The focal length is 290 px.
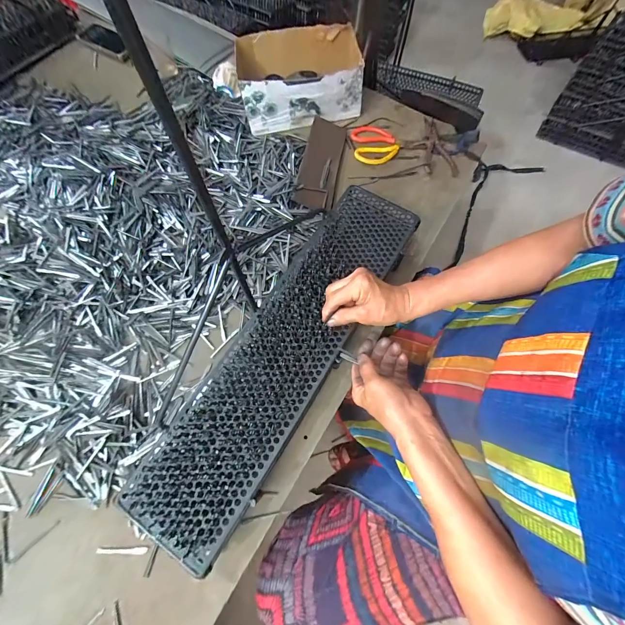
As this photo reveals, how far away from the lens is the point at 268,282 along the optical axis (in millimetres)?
553

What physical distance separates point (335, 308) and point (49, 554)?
20.17 inches

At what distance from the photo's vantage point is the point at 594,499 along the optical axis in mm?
175

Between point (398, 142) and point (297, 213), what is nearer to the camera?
point (297, 213)

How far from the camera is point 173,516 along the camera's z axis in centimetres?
34.8

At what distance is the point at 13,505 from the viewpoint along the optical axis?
1.383 ft

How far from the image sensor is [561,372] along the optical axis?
0.21 m

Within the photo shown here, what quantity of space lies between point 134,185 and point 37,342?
369mm

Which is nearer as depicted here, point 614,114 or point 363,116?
point 363,116

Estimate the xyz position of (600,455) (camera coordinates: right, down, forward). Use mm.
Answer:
(171, 85, 173)

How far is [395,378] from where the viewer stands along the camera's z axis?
0.41 metres

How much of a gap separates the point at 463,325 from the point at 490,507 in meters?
0.21

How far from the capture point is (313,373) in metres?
0.42

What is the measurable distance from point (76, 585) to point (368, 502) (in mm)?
399

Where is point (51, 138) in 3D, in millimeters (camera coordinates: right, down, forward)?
(-638, -425, 713)

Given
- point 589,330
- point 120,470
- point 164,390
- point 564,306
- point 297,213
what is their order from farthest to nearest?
point 297,213
point 164,390
point 120,470
point 564,306
point 589,330

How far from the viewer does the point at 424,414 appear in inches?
13.37

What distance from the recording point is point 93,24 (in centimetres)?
93.0

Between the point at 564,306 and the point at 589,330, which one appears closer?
the point at 589,330

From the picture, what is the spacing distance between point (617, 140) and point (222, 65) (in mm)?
1573

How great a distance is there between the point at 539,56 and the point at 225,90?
1.78 metres

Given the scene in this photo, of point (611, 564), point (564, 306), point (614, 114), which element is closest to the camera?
point (611, 564)

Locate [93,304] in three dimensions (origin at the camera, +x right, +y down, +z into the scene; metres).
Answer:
(-0.395, -0.014, 0.526)
